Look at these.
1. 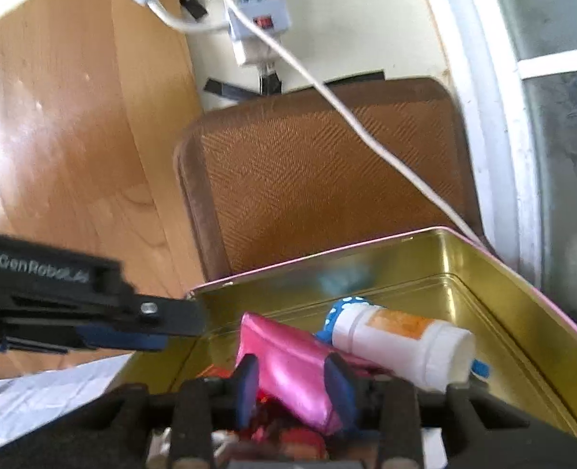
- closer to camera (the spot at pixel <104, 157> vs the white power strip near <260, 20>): white power strip near <260, 20>
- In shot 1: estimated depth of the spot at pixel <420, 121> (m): 0.404
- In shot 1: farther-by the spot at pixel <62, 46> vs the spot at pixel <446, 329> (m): 0.129
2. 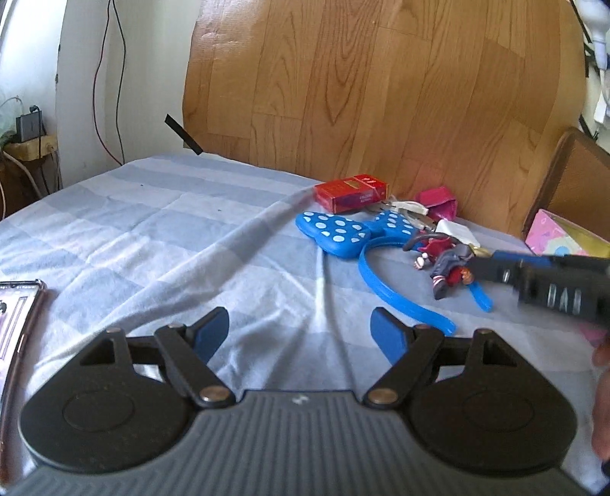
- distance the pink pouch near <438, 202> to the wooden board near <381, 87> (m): 0.196
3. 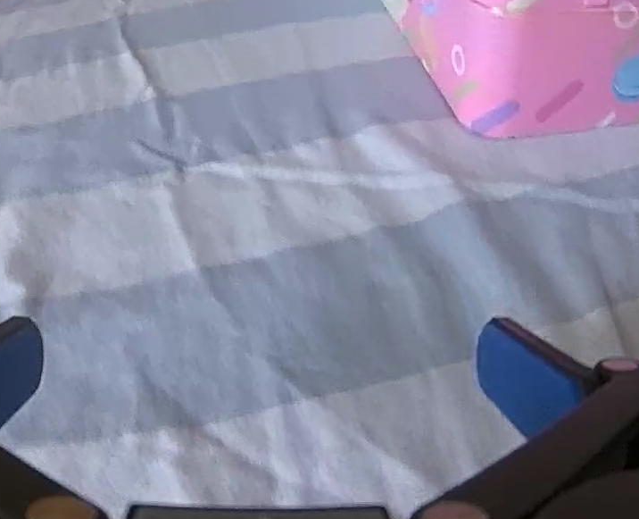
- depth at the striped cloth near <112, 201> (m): 0.259
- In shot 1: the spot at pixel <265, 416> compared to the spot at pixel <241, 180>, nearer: spot at pixel <265, 416>
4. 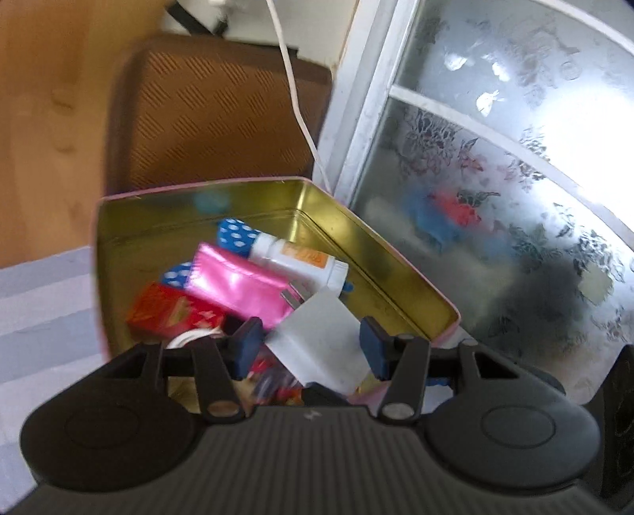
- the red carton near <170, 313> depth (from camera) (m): 0.232
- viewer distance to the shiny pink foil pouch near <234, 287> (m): 0.247
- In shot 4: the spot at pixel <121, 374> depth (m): 0.074
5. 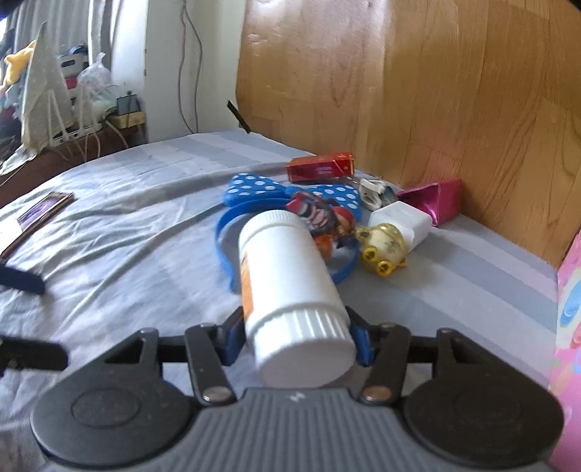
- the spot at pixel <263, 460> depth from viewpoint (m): 0.036
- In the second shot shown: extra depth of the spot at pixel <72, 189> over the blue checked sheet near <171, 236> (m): 0.057
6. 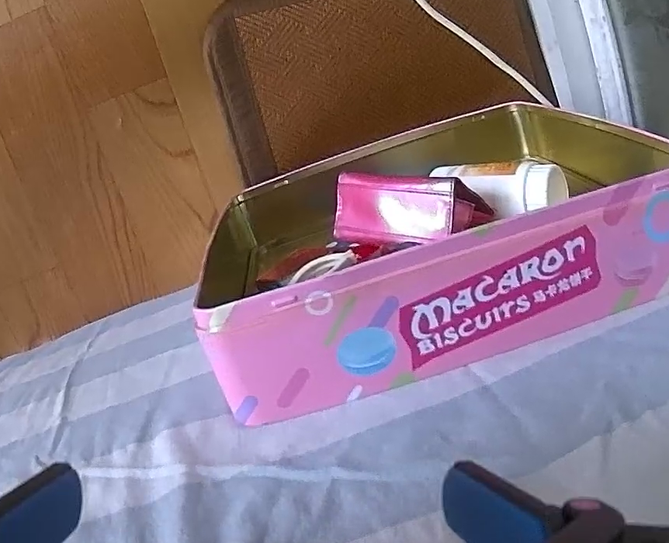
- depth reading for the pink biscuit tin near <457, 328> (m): 0.281
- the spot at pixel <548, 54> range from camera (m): 0.618
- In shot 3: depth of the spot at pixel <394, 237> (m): 0.240
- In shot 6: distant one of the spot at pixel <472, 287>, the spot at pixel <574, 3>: spot at pixel <574, 3>
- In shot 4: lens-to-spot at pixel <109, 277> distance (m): 0.265
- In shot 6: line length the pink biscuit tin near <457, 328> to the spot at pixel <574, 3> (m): 0.505
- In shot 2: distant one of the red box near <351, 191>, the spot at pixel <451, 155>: spot at pixel <451, 155>
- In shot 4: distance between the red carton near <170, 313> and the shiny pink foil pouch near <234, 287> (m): 0.061
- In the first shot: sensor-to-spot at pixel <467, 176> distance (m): 0.431
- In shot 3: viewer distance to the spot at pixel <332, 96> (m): 0.310
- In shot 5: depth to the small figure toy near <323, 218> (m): 0.189
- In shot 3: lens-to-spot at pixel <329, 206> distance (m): 0.253
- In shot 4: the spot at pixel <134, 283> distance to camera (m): 0.281
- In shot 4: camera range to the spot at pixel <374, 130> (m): 0.505
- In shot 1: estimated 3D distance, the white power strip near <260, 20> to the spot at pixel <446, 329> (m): 0.337
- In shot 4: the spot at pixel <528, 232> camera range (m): 0.364
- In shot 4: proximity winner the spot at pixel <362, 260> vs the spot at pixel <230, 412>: spot at pixel <230, 412>
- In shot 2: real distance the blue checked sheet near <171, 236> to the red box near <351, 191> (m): 0.221
